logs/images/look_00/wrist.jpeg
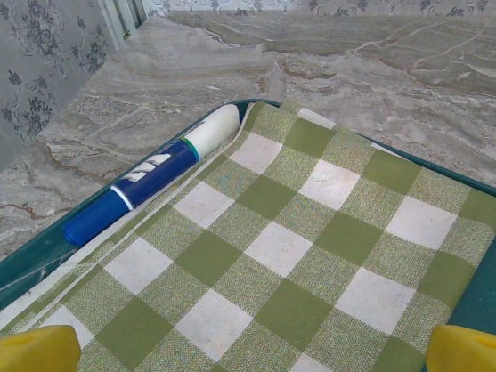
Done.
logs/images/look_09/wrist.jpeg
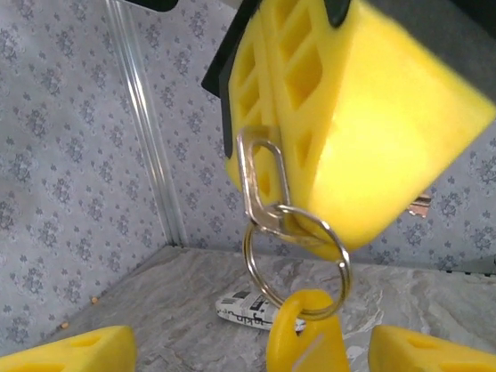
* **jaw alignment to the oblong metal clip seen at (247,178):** Left 0.1 cm, up 4.9 cm
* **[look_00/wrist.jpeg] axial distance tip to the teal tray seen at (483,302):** 4.8 cm
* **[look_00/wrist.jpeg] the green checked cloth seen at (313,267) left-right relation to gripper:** Right
